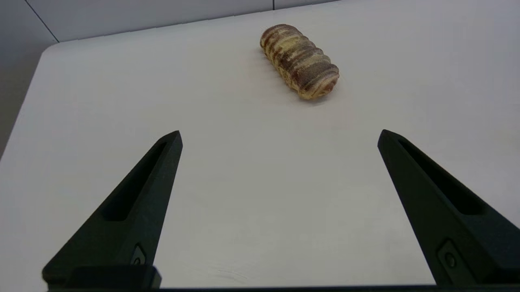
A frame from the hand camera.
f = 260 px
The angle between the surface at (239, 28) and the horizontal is 0°.
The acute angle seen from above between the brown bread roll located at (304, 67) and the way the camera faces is 28°.
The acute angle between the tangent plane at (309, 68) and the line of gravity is 71°.
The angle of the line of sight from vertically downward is 33°.
